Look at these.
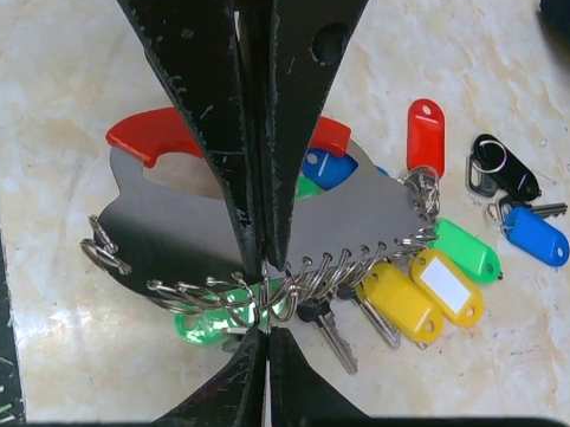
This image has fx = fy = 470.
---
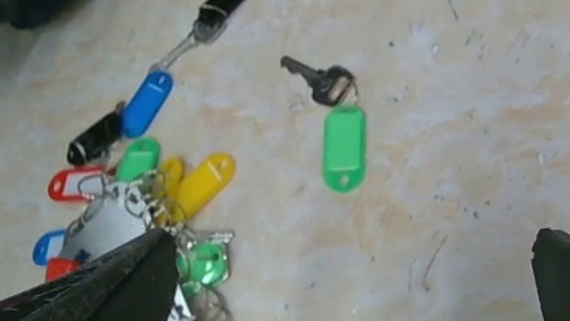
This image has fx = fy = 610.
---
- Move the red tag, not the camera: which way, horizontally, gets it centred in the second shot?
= right
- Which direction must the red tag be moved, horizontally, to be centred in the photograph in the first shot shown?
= left
